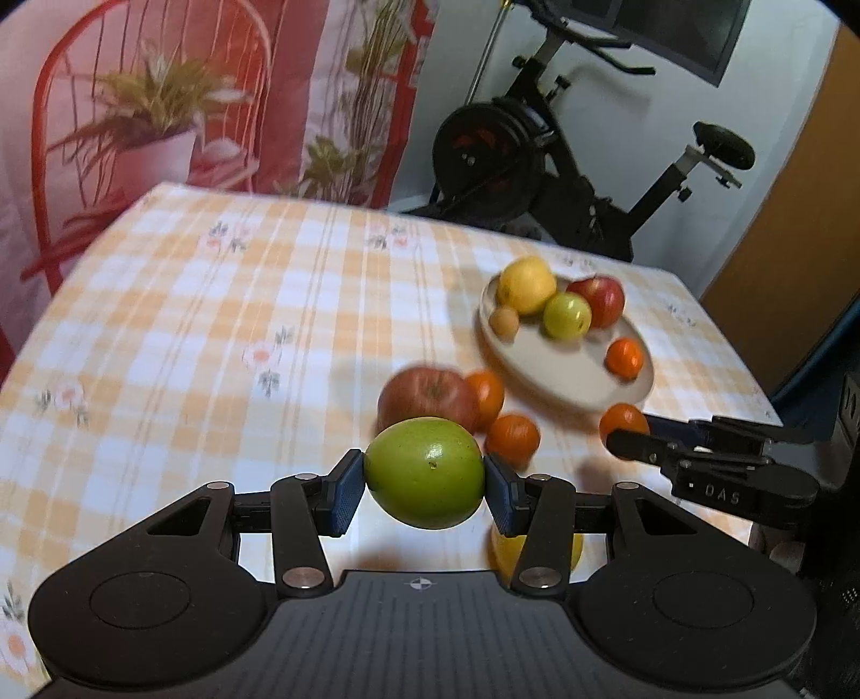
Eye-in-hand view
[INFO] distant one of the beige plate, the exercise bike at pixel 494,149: exercise bike
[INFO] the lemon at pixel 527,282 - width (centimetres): 5
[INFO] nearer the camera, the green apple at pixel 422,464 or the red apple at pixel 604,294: green apple
